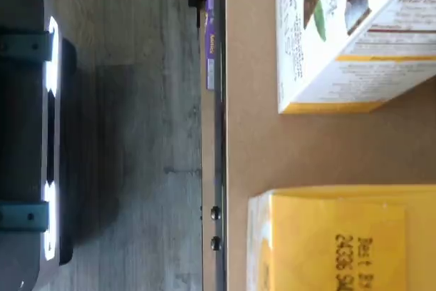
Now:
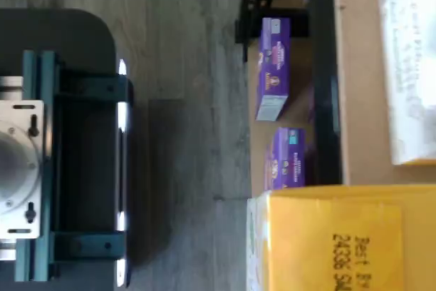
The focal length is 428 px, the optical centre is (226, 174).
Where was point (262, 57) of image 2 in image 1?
[207, 18]
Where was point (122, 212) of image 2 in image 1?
[53, 182]
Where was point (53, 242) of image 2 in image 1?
out of view
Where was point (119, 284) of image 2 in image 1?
[48, 258]
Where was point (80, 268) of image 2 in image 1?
[3, 240]
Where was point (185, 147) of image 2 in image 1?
[135, 117]
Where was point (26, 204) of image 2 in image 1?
out of view
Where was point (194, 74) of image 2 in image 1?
[144, 39]
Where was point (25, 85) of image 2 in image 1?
out of view
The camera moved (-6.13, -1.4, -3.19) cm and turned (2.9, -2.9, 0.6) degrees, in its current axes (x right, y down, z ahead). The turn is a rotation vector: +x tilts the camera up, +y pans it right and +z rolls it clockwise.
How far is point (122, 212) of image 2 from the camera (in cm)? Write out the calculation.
In image 1: (53, 182)
Lens distortion: small
With the camera's turn undone = (53, 182) rotated by (-2.9, 2.9, -0.6) degrees = (78, 205)
Disparity in x = 78 - 122 = -44 px
Pixels from centre = 78 - 226 = -148 px
Depth = (focal length · move right - pixels from centre · move ahead) / disparity = (428 · (-6.13) - (-148) · (-3.19)) / (-44) = (-2623.64 - 472.12) / (-44) = -3095.76 / (-44) = 70.4 cm
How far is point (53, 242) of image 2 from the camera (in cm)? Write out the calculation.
In image 1: out of view, so can't triangulate
Depth ≈ 59.3 cm
